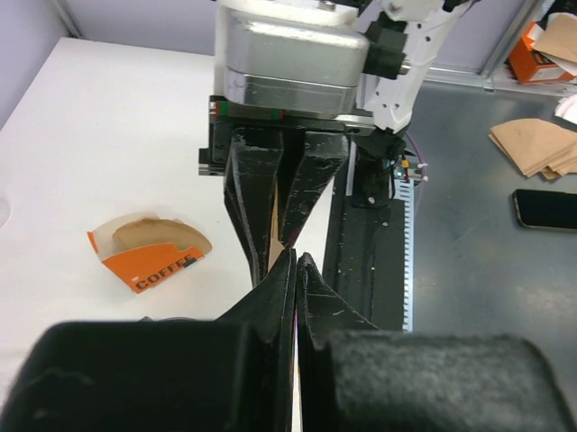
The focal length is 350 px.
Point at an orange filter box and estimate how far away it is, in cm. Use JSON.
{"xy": [145, 247], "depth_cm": 50.9}
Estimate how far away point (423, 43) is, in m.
0.439
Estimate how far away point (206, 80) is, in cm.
80.6
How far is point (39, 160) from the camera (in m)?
0.704
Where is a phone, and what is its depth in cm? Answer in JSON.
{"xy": [542, 209], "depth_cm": 65.9}
